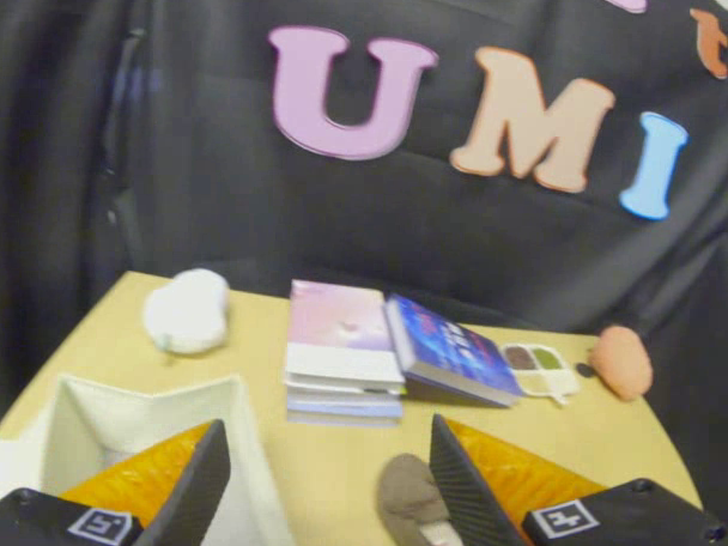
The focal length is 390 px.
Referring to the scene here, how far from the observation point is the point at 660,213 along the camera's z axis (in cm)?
83.3

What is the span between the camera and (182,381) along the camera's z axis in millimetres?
495

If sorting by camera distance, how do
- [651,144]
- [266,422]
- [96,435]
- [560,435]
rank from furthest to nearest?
1. [651,144]
2. [560,435]
3. [266,422]
4. [96,435]

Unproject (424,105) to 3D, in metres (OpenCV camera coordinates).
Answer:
(0.131, -0.397, 0.744)

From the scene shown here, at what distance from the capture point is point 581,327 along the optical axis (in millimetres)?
982

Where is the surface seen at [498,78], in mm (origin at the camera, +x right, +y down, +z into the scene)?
(295, -473, 708)

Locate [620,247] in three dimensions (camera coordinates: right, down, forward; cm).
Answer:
(68.5, -7.9, 88.3)

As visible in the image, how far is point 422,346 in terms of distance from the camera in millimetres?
516

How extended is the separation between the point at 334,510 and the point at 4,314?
29.08 inches

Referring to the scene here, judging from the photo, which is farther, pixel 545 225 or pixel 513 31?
pixel 545 225

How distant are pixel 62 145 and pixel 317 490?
2.672ft

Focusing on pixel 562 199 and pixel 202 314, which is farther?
pixel 562 199

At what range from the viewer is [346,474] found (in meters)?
0.418

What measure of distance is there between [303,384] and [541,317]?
2.460 feet

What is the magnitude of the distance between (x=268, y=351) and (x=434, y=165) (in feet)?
1.795

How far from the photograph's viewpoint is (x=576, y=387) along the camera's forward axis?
0.657 metres

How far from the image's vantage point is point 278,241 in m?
0.891

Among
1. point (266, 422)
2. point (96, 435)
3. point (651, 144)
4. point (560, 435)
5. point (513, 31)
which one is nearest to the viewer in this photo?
point (96, 435)

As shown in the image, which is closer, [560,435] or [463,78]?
[560,435]

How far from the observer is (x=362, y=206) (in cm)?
85.3

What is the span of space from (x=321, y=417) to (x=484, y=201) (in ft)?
2.063

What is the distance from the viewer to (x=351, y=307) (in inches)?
25.05

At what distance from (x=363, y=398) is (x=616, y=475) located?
0.460 m
